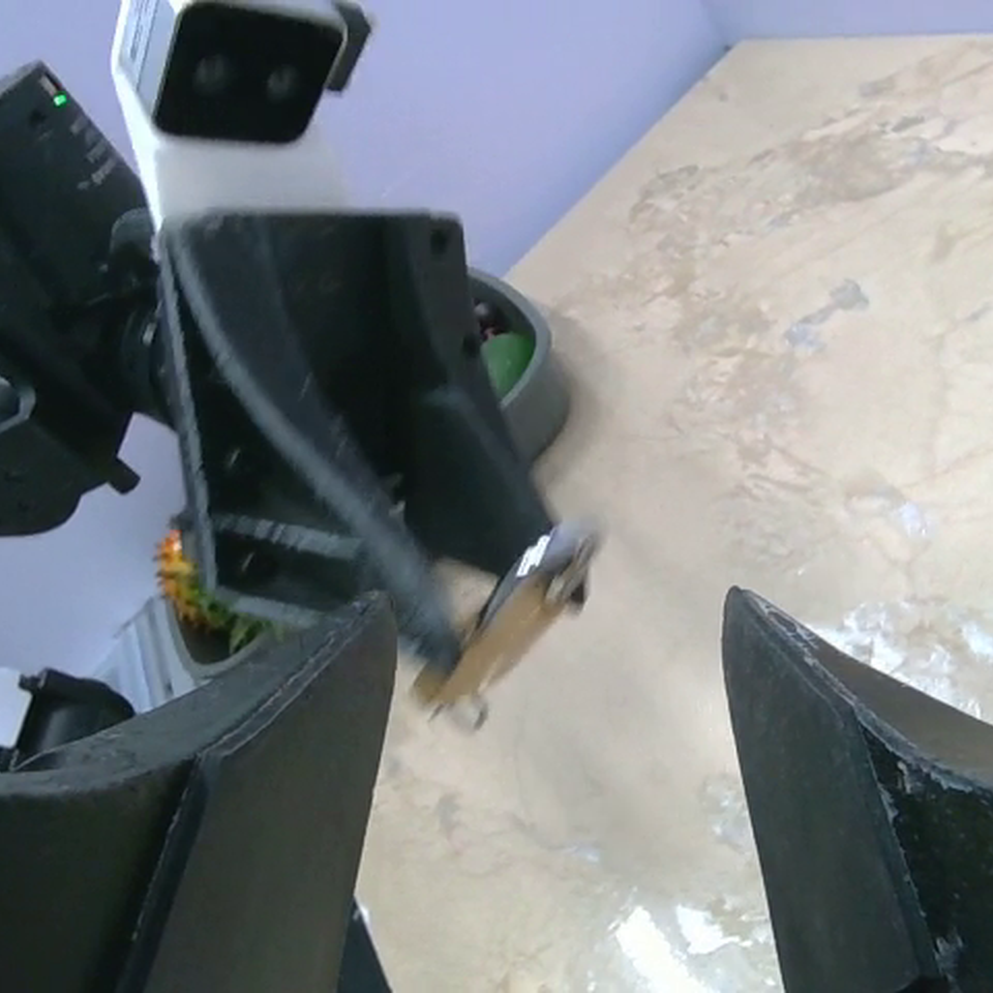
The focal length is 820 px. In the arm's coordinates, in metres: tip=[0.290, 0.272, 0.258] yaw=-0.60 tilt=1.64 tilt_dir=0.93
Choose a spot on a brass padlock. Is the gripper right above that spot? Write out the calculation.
Brass padlock: at (516, 617)
Where the gripper would land: (901, 949)
Error right in the picture ≈ -0.030 m
Error up in the picture ≈ 0.028 m
Picture right, in the arm's axes = (cos(yaw), sin(yaw)) = (cos(-0.60), sin(-0.60)) = (0.825, -0.565)
Picture up, in the arm's axes = (-sin(yaw), cos(yaw)) = (0.565, 0.825)
Move = error right · picture right + error up · picture up = -0.030 · (0.825, -0.565) + 0.028 · (0.565, 0.825) = (-0.009, 0.040) m
Target = tip + move = (0.290, 0.272) + (-0.009, 0.040) = (0.281, 0.312) m
Distance to move = √((-0.009)² + 0.040²) = 0.041 m
Lined up (within 0.02 m)? 0.041 ≥ 0.02, so no
